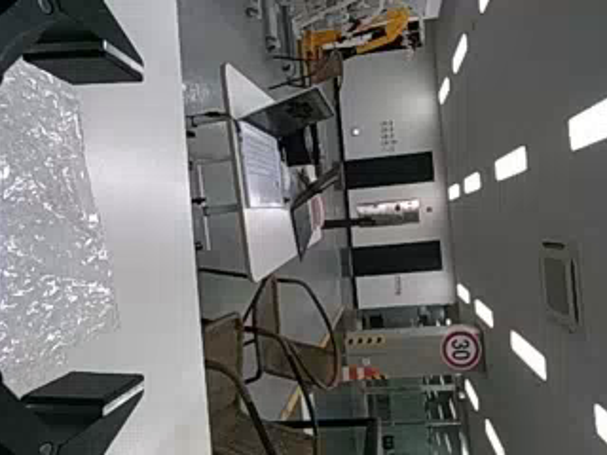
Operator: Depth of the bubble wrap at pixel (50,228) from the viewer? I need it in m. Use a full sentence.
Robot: The bubble wrap at pixel (50,228) sits 0.27 m from the camera.
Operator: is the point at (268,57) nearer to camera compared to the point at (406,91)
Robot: yes
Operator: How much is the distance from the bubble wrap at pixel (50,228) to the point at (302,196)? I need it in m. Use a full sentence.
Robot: The straight-line distance between the bubble wrap at pixel (50,228) and the point at (302,196) is 1.46 m.
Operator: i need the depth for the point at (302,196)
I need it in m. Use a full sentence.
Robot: Along the camera's viewing axis, the point at (302,196) is 1.72 m out.
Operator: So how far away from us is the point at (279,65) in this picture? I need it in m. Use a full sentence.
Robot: The point at (279,65) sits 4.82 m from the camera.
